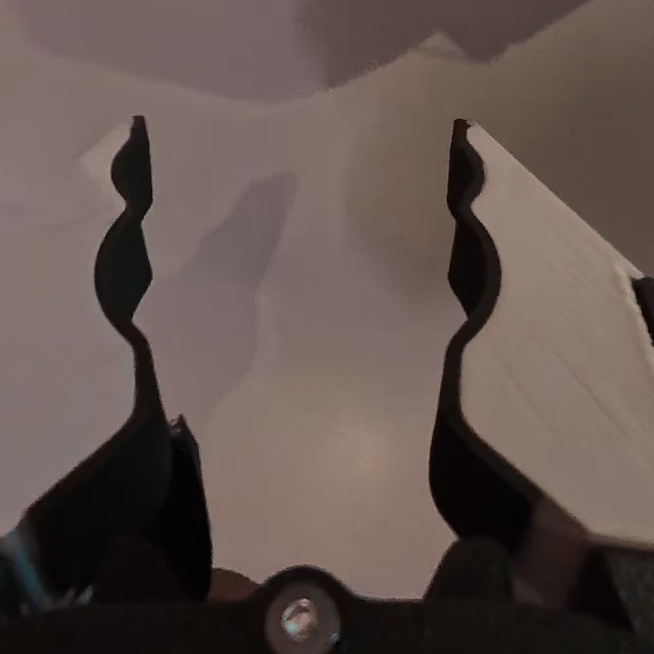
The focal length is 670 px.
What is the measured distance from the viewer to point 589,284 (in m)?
0.092

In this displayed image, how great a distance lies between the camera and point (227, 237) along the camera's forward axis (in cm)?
24.8

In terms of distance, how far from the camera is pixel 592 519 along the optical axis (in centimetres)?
6.8

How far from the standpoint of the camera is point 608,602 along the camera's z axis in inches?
2.66

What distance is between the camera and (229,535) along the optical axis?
29.9 cm
